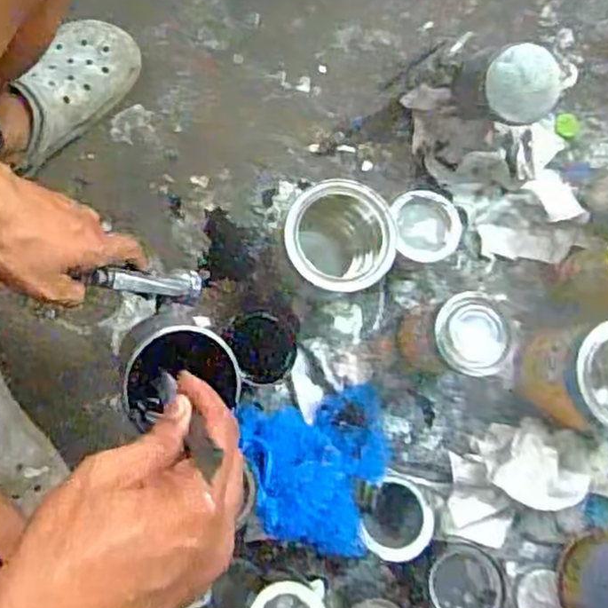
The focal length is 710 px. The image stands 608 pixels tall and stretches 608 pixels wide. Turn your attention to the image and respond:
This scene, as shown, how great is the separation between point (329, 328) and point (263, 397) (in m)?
0.102

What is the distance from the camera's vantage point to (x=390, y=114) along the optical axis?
82.7cm

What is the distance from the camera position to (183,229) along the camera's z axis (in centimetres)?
78.8

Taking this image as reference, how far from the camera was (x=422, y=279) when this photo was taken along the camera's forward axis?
82.7 centimetres

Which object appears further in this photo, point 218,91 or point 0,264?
point 218,91

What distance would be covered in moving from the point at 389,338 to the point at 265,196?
0.675ft

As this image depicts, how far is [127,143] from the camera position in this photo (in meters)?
0.785

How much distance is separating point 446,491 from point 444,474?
19mm

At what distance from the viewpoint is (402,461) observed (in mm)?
804

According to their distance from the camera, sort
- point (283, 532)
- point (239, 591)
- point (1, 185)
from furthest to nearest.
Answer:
point (239, 591), point (283, 532), point (1, 185)

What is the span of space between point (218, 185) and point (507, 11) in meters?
0.422

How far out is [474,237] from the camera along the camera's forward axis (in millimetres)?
841

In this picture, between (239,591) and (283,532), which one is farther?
(239,591)

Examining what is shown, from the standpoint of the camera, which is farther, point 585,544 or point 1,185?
point 585,544

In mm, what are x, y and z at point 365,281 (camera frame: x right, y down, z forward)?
(54, -25, 685)

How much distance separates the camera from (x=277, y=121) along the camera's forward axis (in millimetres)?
815

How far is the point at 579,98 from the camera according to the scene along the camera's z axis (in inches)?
34.74

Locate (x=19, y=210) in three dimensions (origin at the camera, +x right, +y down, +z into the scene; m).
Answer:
(-0.192, -0.062, 0.454)

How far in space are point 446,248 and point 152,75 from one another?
0.383 meters

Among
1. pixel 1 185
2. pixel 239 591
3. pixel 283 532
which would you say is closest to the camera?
pixel 1 185

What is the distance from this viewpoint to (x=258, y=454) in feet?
2.396

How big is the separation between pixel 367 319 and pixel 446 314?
0.401ft

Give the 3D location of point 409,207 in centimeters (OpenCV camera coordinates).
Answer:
(10.9, -10.6, 76.8)
